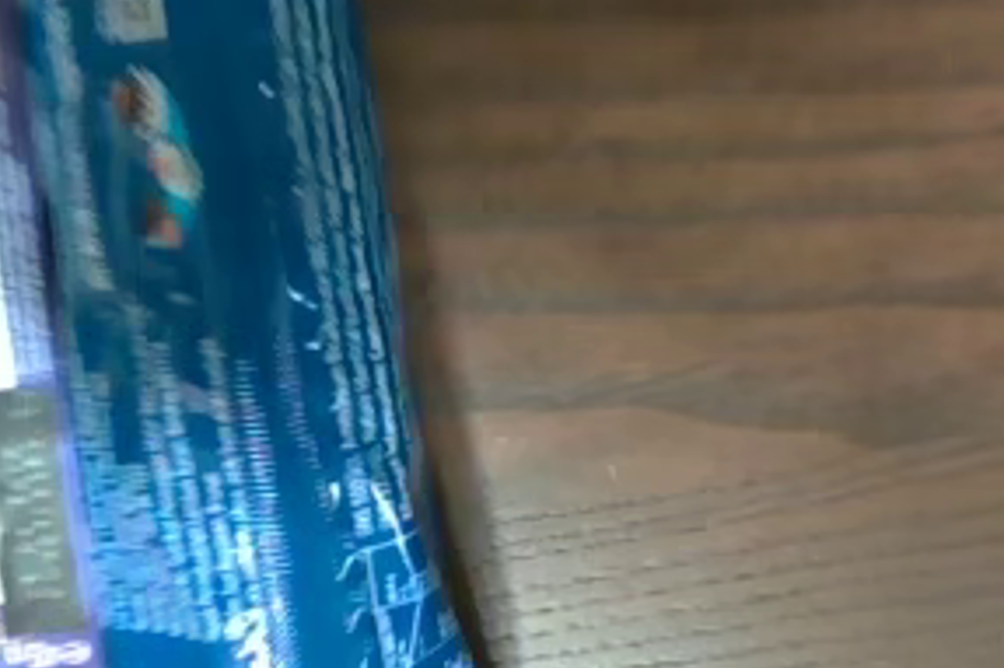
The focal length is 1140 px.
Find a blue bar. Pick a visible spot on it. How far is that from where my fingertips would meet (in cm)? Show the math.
Where the fingertips would meet: at (480, 575), depth ≈ 9.5 cm
Blue bar: at (222, 211), depth ≈ 13.4 cm
Forward = object depth − fingertip depth = 13.4 − 9.5 = 3.9 cm
Right of the fingertips ≈ -3.1 cm
Down from the fingertips ≈ -2.9 cm
Distance = √(forward² + right² + down²) = √(3.9² + (-3.1)² + (-2.9)²) = 5.8 cm
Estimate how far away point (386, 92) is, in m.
0.18
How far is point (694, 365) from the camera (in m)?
0.18
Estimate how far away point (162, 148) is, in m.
0.13
